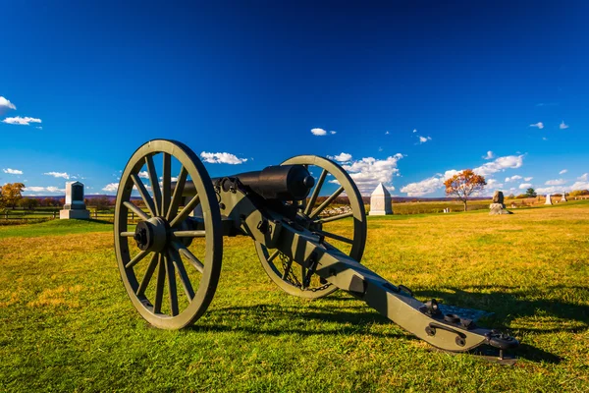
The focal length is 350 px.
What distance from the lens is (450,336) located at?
8.73 ft

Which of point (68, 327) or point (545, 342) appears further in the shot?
point (68, 327)

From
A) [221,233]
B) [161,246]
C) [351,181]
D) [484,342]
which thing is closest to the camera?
[484,342]

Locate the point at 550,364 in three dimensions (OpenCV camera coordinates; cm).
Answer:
(211, 139, 291)

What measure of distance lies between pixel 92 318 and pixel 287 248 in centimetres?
273

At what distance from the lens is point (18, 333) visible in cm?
390

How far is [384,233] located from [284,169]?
11.5 meters

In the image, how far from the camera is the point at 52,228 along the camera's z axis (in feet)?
63.4

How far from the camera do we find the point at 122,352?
3.32 m

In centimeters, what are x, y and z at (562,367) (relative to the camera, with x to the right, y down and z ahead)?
(218, 139, 287)

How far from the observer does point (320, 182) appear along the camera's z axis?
199 inches

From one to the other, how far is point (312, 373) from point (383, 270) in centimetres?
455

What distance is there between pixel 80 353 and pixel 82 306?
187cm

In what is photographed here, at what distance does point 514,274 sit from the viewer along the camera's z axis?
649cm

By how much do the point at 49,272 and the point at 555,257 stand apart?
11.0 metres

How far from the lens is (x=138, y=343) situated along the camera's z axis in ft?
11.4

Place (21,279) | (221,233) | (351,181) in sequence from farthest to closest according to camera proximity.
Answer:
(21,279) > (351,181) > (221,233)

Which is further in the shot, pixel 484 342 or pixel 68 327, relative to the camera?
pixel 68 327

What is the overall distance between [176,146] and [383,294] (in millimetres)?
2398

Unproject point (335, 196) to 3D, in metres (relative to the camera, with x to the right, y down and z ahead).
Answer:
(0.57, 0.01, 4.91)

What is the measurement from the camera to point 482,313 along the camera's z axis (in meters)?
4.19

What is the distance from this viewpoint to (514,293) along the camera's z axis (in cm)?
522

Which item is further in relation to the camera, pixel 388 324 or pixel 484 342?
pixel 388 324
